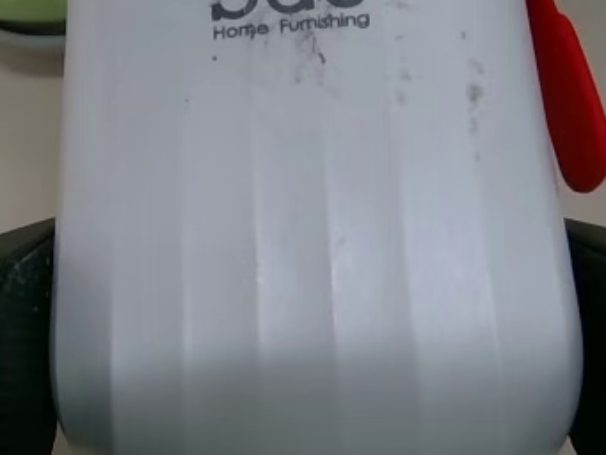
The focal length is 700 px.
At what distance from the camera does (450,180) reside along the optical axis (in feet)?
0.25

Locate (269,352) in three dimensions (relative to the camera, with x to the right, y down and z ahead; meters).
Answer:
(-0.003, 0.012, 0.070)

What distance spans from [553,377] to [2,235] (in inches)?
2.60

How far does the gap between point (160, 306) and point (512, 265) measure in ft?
0.12

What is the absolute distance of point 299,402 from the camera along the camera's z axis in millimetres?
70

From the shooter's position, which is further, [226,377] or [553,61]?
[553,61]

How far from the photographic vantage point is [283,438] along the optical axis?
70 mm

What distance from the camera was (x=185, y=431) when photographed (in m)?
0.07

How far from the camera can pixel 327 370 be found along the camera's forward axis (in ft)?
0.23

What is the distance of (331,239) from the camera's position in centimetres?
7.3

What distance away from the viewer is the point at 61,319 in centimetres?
7.5

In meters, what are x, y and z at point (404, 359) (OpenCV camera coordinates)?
(0.010, 0.013, 0.070)

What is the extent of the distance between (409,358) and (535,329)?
14 millimetres

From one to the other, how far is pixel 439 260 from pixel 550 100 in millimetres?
42

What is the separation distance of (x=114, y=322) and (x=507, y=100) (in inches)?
1.98

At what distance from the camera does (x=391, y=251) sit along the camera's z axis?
73 millimetres

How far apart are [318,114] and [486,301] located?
0.03 meters

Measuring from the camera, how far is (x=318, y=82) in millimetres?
79

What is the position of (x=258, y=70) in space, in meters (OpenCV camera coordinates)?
(-0.005, -0.018, 0.080)

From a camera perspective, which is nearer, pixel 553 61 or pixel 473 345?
pixel 473 345
